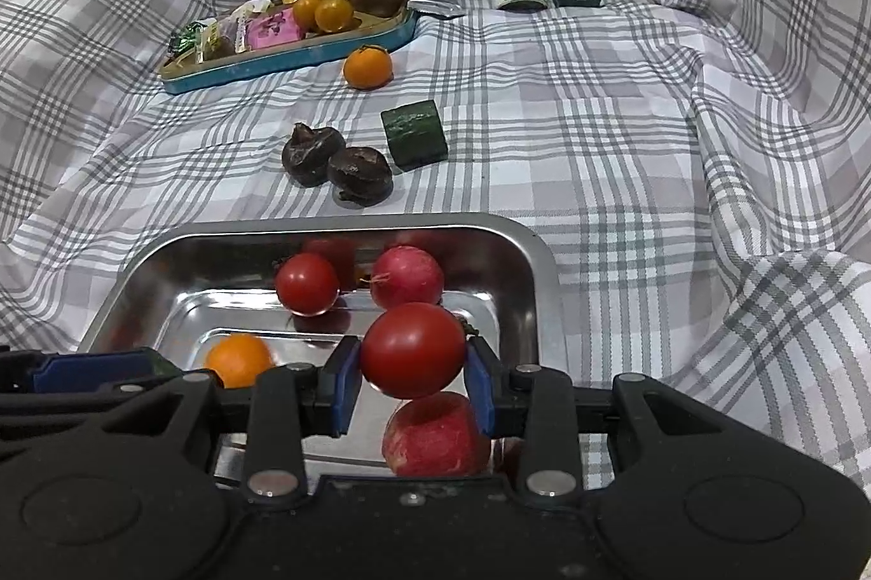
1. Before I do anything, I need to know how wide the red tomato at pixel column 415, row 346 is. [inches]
About 1.2 inches, judging by the image.
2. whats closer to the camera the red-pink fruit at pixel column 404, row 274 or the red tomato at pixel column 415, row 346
It's the red tomato.
